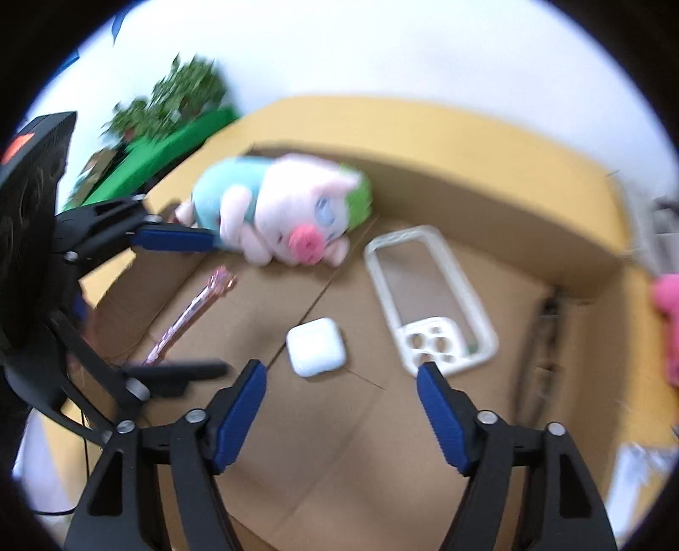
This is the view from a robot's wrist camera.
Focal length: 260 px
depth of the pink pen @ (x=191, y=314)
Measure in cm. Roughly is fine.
26 cm
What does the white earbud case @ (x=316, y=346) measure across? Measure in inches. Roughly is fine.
2 in
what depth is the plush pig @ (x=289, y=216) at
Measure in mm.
226 mm
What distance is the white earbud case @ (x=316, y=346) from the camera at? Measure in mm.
206 mm
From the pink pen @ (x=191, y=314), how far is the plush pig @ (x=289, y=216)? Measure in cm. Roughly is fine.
15 cm
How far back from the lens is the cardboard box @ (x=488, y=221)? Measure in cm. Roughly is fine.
23 cm
